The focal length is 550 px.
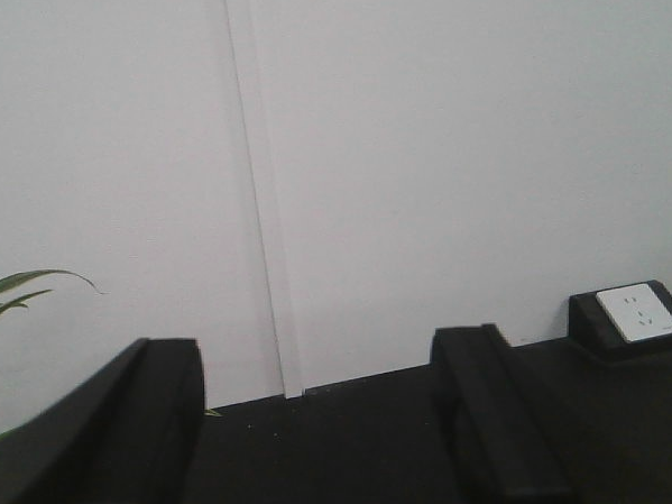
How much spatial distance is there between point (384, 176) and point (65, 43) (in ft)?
1.366

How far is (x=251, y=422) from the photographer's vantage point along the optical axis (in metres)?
0.745

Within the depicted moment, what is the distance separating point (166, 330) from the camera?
2.418 ft

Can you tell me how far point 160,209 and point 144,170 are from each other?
0.053 m

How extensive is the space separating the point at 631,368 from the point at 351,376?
1.259 feet

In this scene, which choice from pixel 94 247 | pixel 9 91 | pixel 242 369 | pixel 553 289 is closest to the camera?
pixel 9 91

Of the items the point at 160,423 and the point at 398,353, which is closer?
the point at 160,423

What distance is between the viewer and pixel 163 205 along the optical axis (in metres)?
0.684

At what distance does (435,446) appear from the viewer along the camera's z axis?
0.675 m

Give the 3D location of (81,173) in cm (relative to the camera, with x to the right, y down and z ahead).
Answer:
(-30.5, -9.4, 65.1)

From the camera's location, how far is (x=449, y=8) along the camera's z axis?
696mm

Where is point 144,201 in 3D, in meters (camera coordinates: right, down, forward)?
(-0.238, -0.063, 0.677)

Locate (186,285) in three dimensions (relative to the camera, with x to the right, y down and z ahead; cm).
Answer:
(-19.6, 4.5, 72.1)

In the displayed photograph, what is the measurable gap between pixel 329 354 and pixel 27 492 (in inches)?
29.48

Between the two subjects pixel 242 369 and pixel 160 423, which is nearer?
pixel 160 423

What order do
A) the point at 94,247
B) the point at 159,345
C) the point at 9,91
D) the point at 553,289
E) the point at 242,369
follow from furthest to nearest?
the point at 553,289 → the point at 242,369 → the point at 94,247 → the point at 9,91 → the point at 159,345

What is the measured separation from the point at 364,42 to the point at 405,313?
15.01 inches

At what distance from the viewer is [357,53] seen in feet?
2.251

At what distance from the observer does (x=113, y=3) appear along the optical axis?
0.607 metres

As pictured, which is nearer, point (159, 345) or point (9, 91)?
point (159, 345)

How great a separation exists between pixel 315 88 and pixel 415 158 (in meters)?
0.166

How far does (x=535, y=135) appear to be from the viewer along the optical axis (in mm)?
775

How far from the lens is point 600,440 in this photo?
0.277ft
